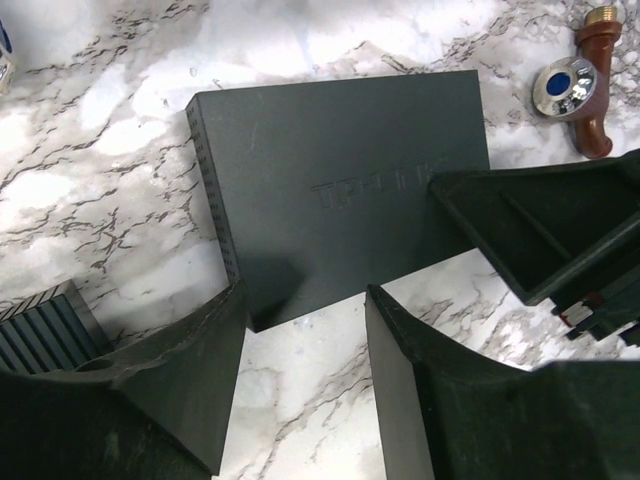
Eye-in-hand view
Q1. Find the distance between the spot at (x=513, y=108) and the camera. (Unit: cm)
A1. Approx. 27 cm

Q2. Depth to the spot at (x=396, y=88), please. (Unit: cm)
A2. Approx. 19 cm

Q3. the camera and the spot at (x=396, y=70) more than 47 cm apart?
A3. No

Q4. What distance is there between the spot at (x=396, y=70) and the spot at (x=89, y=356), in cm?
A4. Approx. 20 cm

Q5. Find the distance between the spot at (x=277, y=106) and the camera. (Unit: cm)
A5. Approx. 16 cm

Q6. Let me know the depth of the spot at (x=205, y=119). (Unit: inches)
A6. Approx. 6 in

